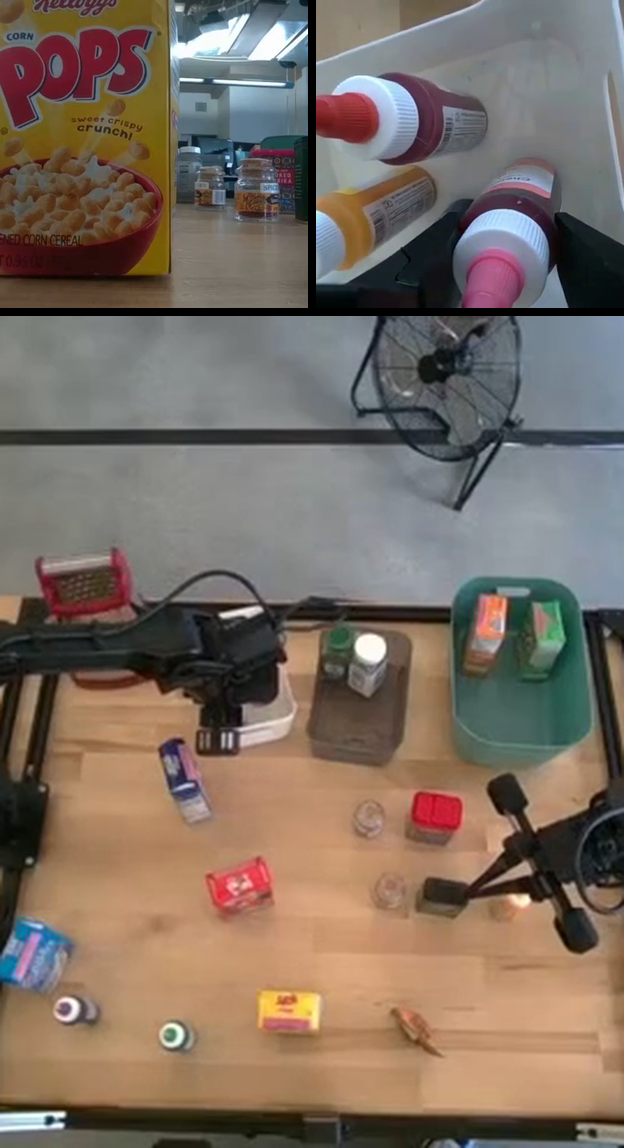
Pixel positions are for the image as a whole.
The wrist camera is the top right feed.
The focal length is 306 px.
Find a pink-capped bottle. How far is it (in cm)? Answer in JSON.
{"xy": [508, 246], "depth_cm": 8.1}
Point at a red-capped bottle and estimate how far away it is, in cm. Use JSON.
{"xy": [399, 115], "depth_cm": 9.6}
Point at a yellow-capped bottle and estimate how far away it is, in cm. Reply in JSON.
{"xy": [334, 231], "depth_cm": 12.2}
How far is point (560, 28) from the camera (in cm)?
16.5
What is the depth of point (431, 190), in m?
0.19
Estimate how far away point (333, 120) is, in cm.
8.1
